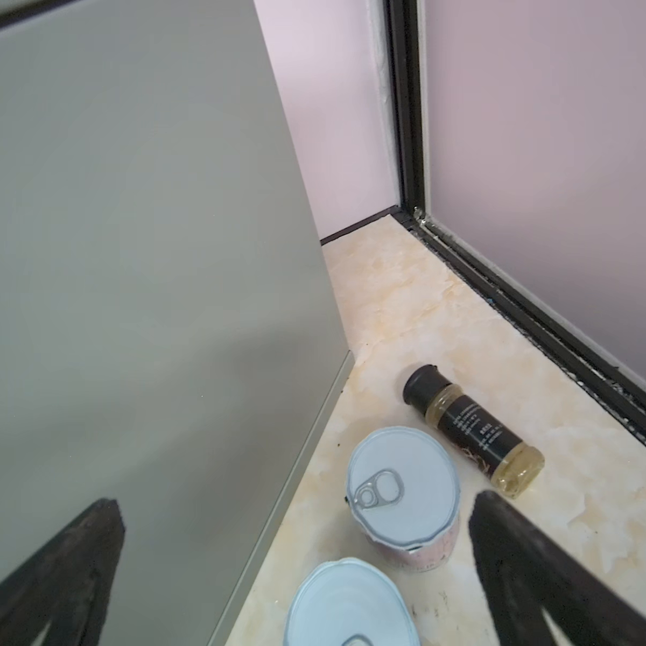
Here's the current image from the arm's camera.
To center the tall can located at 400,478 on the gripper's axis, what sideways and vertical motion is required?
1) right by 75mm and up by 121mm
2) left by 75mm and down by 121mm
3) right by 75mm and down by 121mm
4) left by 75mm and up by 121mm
3
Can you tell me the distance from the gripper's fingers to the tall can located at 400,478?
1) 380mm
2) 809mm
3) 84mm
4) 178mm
4
